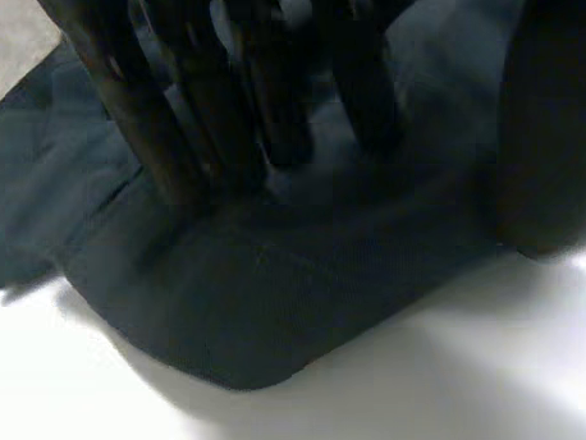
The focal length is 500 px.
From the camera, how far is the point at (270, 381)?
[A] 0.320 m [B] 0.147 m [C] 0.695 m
B
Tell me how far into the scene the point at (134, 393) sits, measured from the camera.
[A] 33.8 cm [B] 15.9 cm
B
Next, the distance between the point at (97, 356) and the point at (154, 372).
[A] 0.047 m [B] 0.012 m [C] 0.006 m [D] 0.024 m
D
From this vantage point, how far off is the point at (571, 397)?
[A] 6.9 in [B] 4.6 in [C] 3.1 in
B
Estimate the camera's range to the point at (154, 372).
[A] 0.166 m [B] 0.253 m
A
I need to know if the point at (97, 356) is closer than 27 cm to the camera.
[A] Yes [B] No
A
